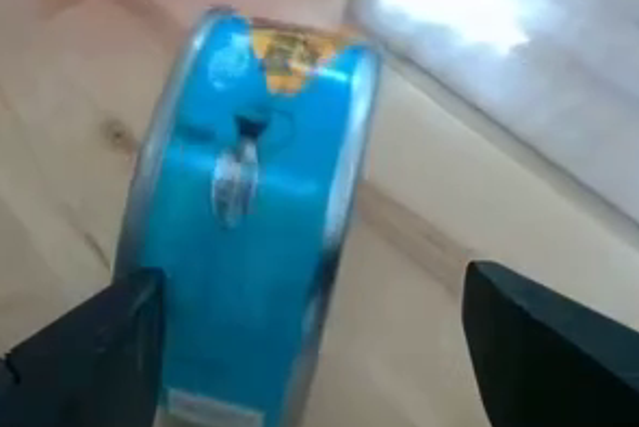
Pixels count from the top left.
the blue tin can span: 69 millimetres.
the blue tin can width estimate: 34 millimetres.
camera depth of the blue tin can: 108 millimetres.
